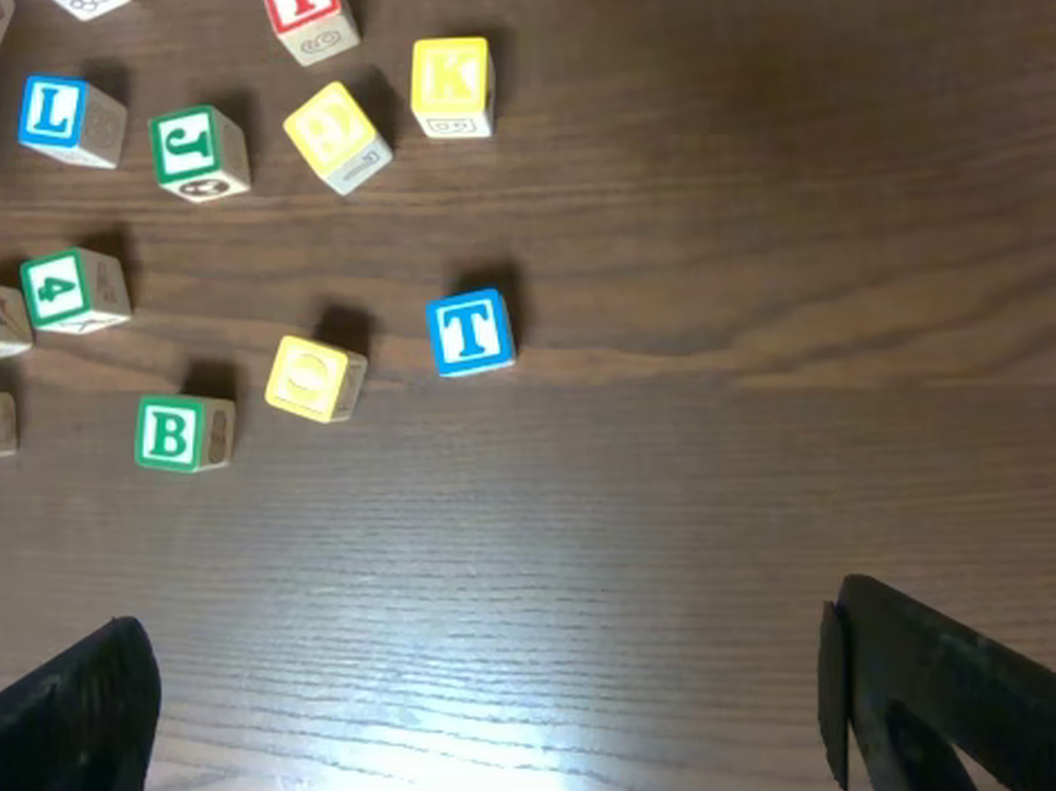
### Would the yellow-faced cube at (319, 373) make it through a 7 cm-wide passage?
yes

### what is distance between the yellow-faced cube at (319, 373) and the yellow block at (328, 126)
Give it in cm.
10.2 cm

### Measure the width of the yellow block at (328, 126) from the image. Give it in cm.
2.9 cm

